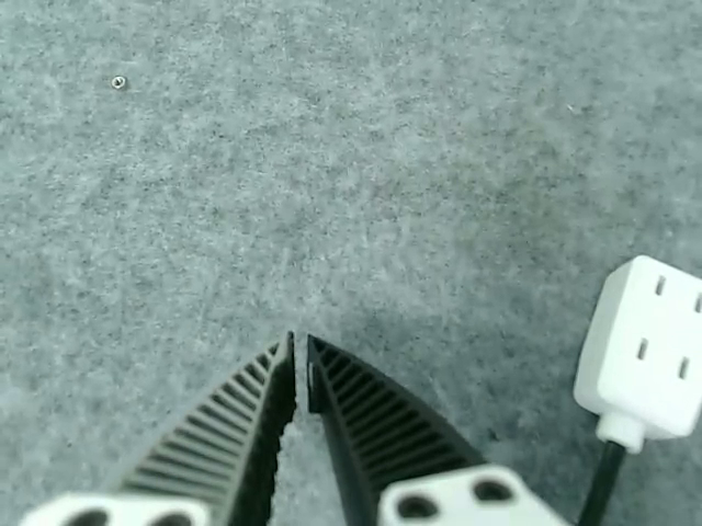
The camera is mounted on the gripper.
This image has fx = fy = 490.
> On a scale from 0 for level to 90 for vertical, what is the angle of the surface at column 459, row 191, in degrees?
0
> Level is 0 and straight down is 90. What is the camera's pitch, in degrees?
72
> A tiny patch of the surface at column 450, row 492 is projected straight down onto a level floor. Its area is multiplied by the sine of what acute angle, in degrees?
41
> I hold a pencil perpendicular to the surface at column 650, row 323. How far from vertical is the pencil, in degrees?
3
